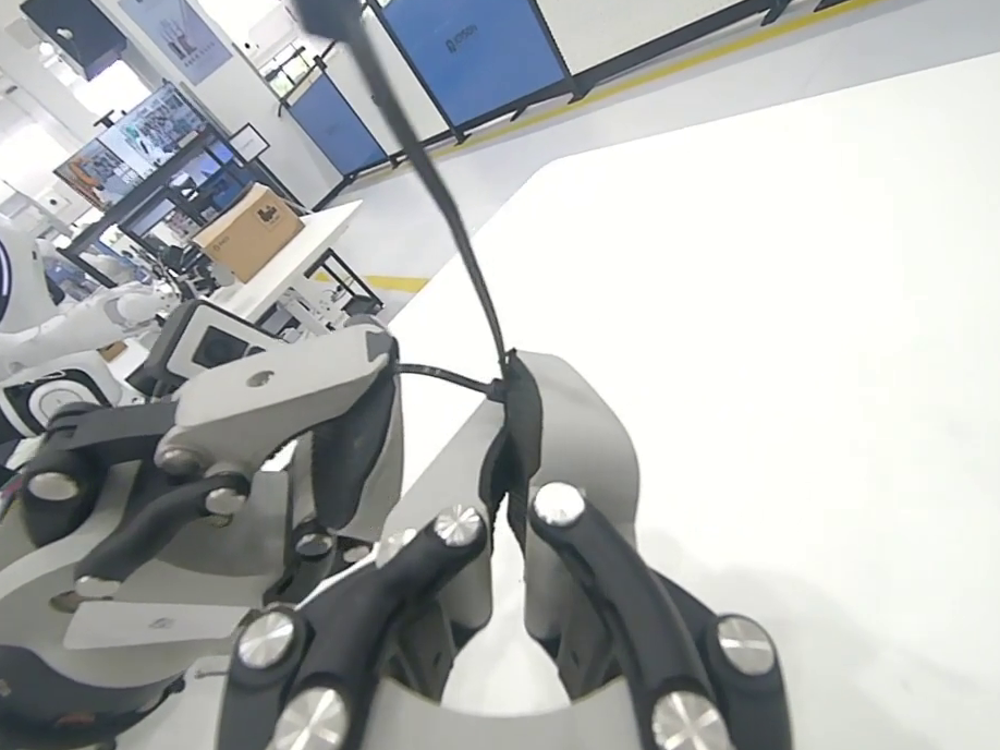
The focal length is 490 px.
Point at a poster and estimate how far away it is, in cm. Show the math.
Location: (158, 8)
Edges: (158, 46), (195, 9)
Apparent span = sqrt((195 - 158)**2 + (46 - 9)**2) = 52 px
True span ~ 31.6 cm
Distance = focal length * true span / apparent span = 490 * 31.6 / 52 = 297.8 cm
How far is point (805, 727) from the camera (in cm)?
16.1
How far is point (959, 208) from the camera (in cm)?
24.9
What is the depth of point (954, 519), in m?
0.17
